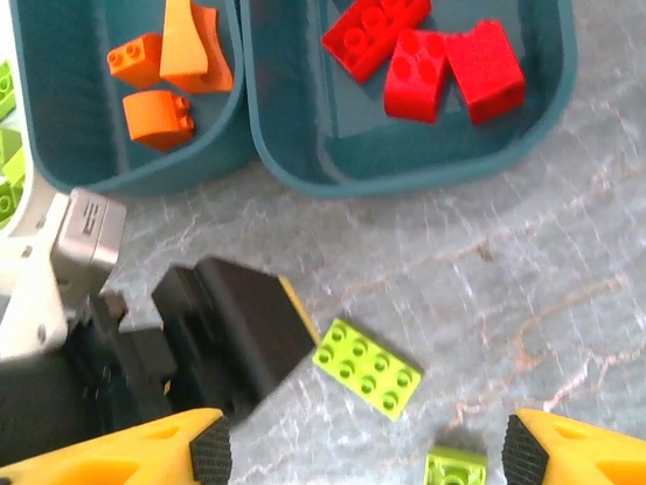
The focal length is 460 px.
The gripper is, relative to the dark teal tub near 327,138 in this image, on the right.
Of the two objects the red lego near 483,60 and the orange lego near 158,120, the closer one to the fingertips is the red lego.
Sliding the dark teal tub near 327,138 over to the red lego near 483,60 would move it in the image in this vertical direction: up.
